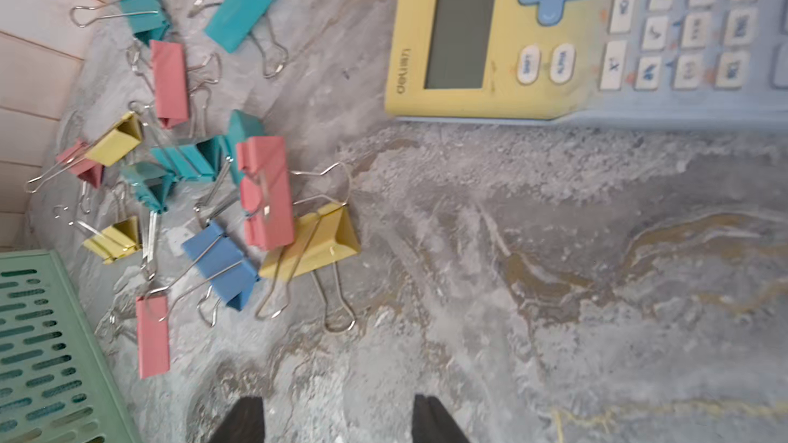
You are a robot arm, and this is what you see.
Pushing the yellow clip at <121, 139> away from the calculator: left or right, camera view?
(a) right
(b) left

b

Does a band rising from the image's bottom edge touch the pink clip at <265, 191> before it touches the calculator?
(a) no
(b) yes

b

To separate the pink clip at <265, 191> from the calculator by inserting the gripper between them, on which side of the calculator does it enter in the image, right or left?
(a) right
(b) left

b

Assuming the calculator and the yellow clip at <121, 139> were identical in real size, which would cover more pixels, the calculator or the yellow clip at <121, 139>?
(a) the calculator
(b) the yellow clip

a

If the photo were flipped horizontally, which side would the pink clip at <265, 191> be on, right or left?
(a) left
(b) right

b

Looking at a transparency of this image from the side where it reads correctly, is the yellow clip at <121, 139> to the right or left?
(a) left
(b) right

a

